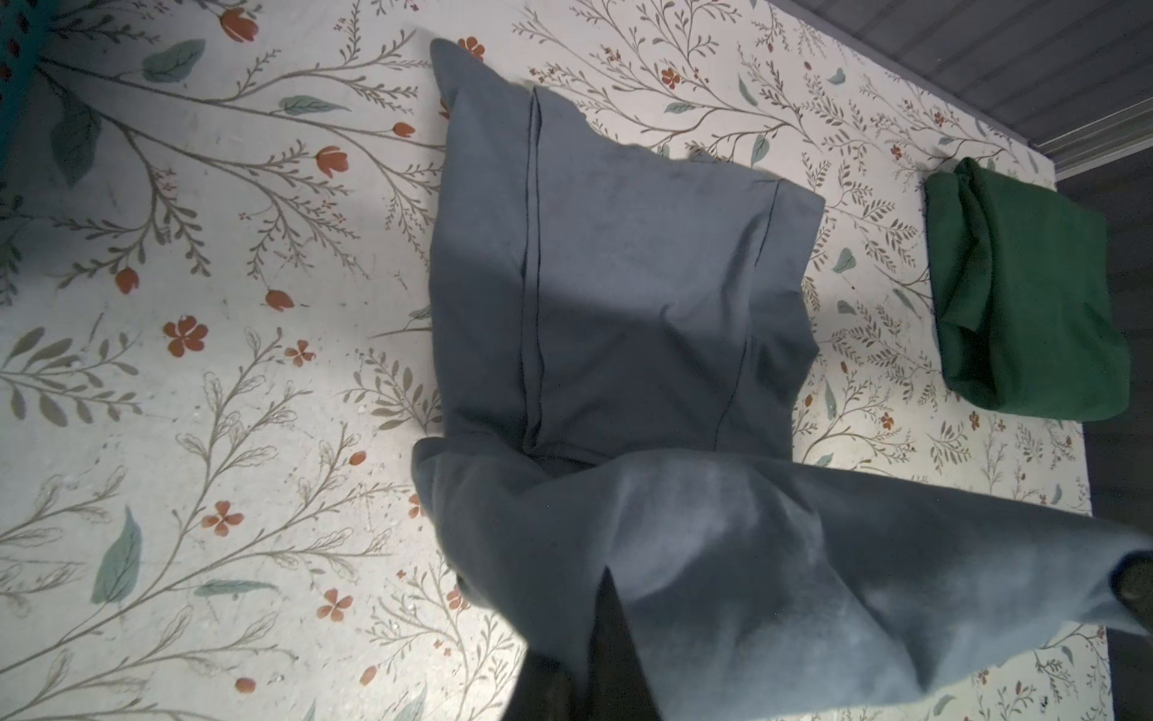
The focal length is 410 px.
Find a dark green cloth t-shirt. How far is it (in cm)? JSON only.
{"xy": [1034, 351], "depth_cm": 36.7}
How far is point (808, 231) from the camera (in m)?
0.322
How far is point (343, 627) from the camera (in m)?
0.194
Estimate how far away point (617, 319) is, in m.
0.255
